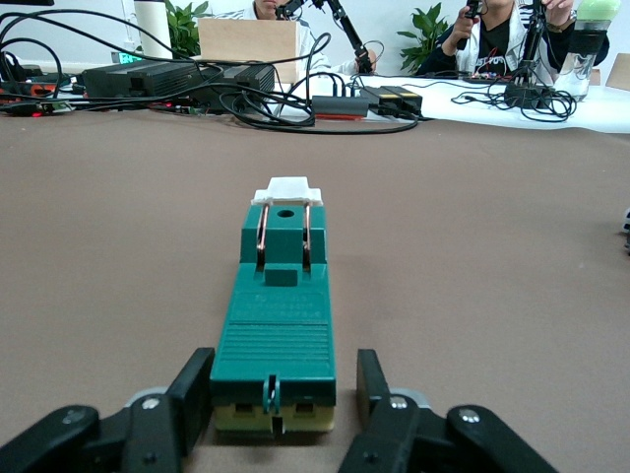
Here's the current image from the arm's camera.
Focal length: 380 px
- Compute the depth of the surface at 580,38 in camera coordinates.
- 84.3 centimetres
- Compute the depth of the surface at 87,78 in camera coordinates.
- 64.0 centimetres
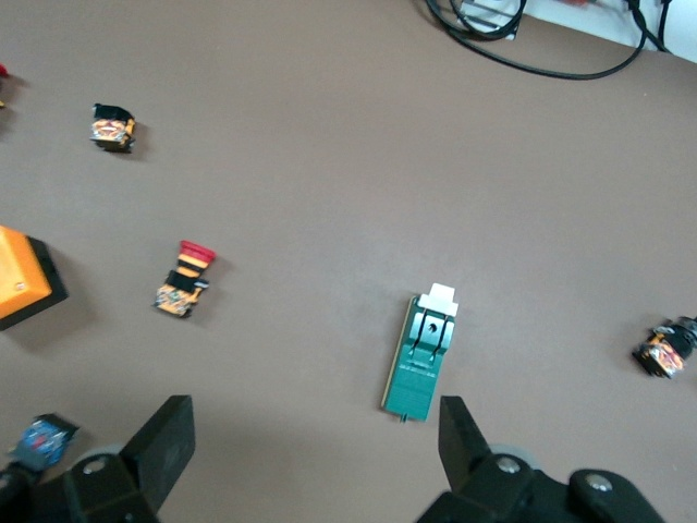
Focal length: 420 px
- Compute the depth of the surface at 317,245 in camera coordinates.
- 47.1 centimetres
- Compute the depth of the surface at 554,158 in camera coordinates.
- 50.5 centimetres
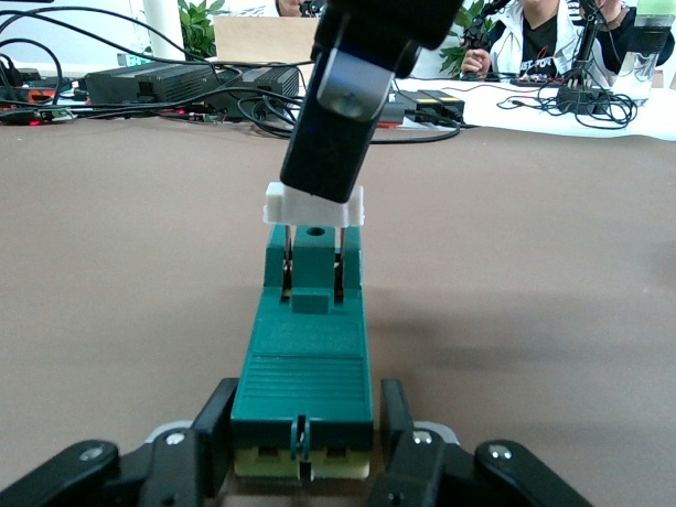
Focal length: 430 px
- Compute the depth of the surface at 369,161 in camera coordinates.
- 46.3 centimetres
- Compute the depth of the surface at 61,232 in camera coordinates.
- 30.1 centimetres
